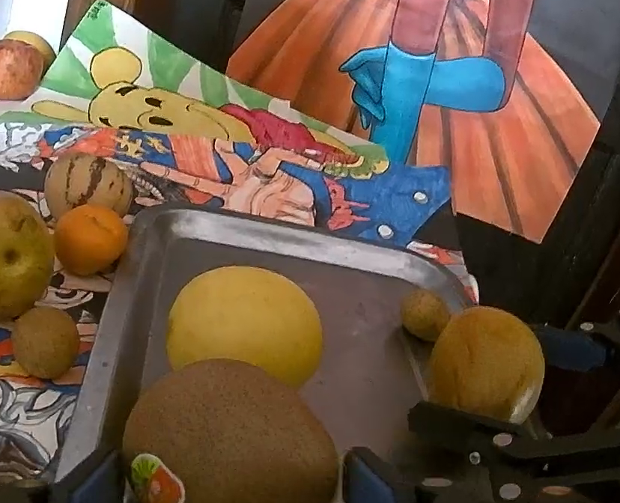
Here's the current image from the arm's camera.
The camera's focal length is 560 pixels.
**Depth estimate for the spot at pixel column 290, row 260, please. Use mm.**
338 millimeters.

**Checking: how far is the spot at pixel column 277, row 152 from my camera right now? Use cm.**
41.4 centimeters.

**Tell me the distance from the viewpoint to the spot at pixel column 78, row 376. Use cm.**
19.5 centimeters.

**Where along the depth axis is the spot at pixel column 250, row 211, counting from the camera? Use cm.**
37.3 centimeters.

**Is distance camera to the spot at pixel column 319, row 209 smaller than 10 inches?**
No.

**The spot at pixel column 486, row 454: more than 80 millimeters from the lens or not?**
Yes.

